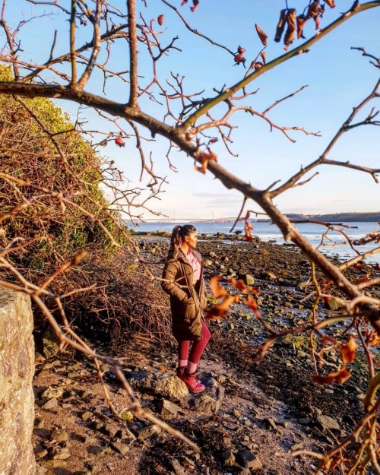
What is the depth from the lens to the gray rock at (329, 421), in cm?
480.3
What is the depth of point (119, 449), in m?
3.758
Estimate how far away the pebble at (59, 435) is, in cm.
377.8
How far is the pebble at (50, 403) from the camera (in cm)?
428.9
